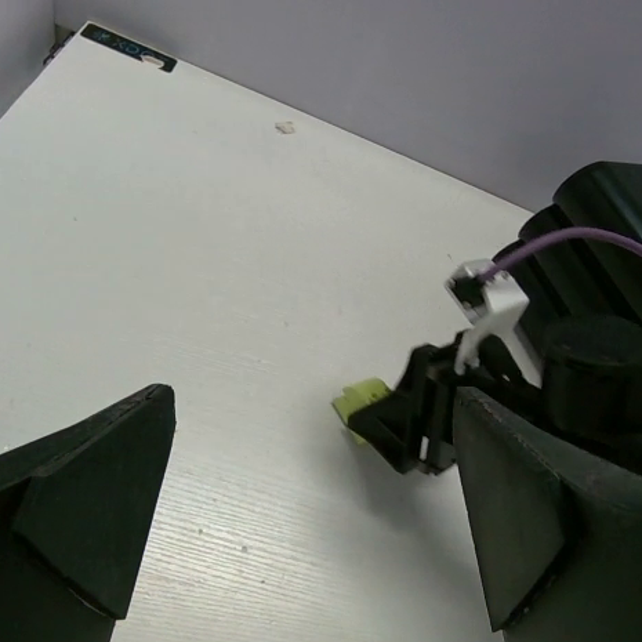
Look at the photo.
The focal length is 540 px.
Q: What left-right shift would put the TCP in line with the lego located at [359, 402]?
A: right 29 mm
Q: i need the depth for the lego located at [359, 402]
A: about 464 mm
